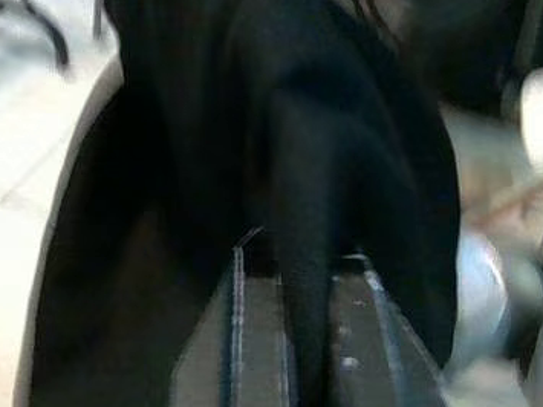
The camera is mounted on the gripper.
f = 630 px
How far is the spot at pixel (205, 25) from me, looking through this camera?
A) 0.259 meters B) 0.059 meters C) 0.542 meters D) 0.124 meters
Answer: D) 0.124 meters
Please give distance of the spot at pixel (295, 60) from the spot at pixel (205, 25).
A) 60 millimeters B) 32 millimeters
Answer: B) 32 millimeters
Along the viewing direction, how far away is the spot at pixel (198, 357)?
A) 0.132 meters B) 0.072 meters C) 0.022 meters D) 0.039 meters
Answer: B) 0.072 meters
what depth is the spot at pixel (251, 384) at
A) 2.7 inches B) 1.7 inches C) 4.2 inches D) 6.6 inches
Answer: A) 2.7 inches
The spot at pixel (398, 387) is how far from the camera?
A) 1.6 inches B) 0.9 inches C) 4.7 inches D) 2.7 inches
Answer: D) 2.7 inches
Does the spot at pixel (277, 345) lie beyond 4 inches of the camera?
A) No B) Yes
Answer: A) No
